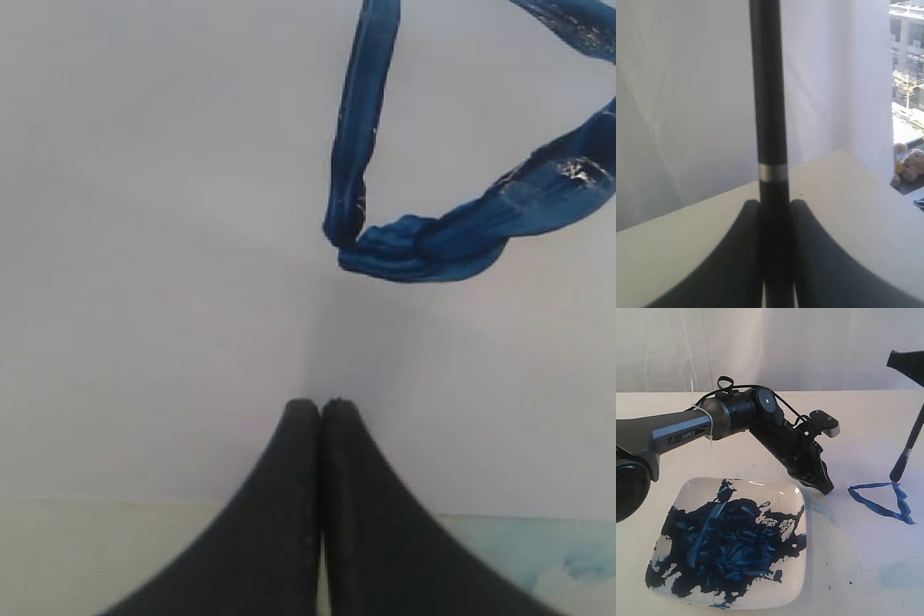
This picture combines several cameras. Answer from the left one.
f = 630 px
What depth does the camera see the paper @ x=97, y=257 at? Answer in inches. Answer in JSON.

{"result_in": 5.6}

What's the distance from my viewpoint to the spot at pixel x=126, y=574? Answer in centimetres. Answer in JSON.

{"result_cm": 12.8}

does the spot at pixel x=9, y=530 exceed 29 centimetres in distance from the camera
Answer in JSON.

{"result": false}

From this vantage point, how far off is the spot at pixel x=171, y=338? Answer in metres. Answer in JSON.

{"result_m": 0.141}

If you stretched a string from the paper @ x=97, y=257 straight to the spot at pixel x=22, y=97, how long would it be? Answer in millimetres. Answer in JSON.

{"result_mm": 42}

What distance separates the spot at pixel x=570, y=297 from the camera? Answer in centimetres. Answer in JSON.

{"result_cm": 16.4}

